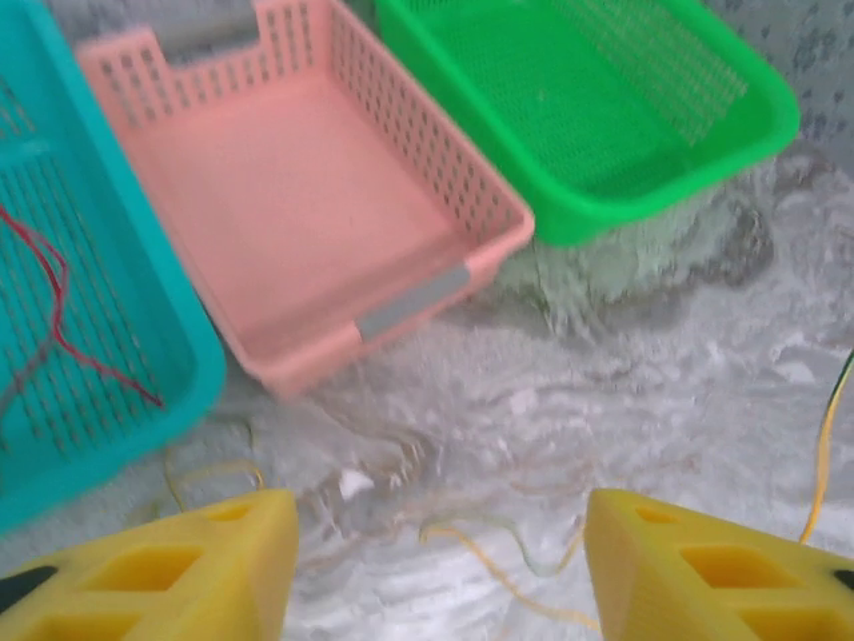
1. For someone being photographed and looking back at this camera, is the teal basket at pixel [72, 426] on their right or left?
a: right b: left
a
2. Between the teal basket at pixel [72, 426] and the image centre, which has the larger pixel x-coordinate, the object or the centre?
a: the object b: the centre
b
